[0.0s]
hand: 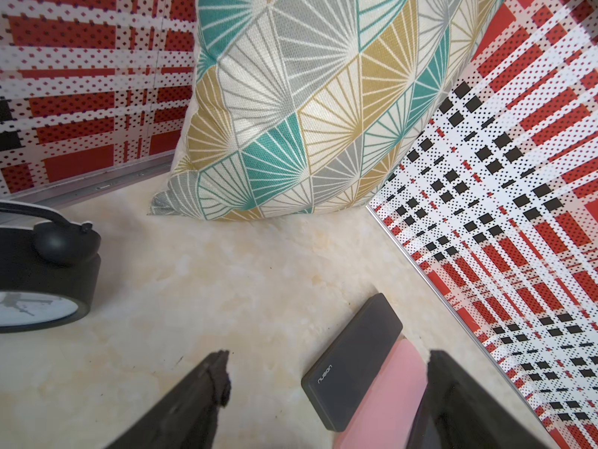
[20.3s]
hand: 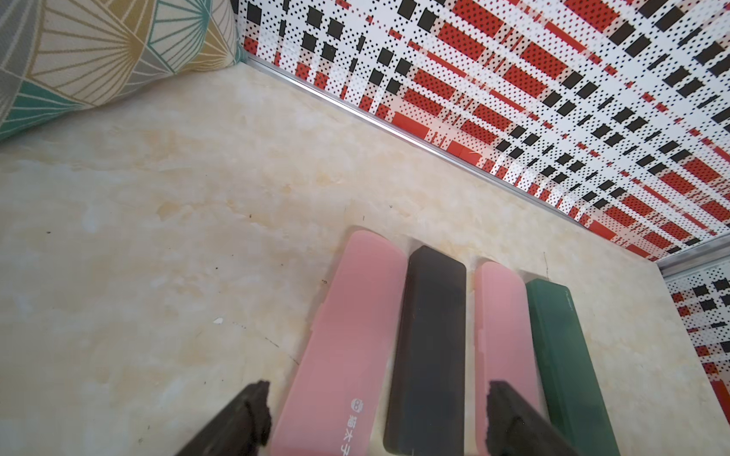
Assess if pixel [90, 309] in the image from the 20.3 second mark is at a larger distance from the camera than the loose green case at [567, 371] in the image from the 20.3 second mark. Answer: No
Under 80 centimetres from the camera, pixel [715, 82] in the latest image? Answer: Yes
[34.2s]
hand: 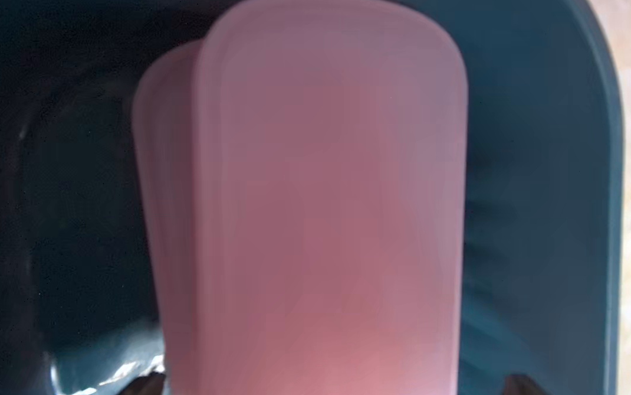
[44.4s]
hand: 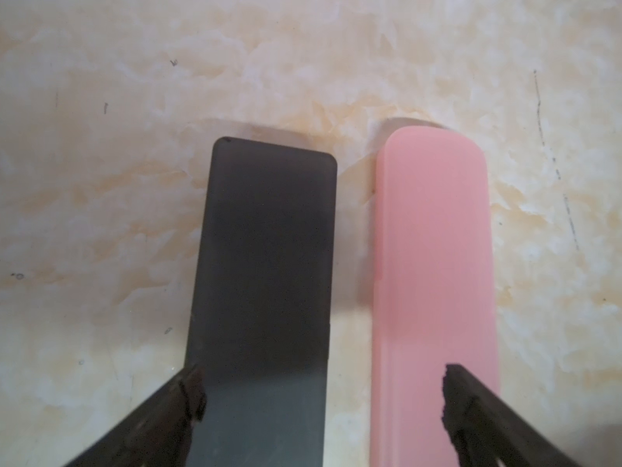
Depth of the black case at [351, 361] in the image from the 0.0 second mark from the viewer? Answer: 33.6 centimetres or so.
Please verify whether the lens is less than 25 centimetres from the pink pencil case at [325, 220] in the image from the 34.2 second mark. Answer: Yes
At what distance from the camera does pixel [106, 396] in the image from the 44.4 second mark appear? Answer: 13.6 centimetres, roughly.
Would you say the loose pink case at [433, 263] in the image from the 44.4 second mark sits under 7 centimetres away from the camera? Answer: No
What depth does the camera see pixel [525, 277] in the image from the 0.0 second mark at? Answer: I'd estimate 47.7 centimetres.
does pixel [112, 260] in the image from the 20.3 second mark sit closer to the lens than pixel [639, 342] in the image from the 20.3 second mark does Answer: Yes
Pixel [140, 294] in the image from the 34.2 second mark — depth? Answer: Roughly 12.1 centimetres from the viewpoint.
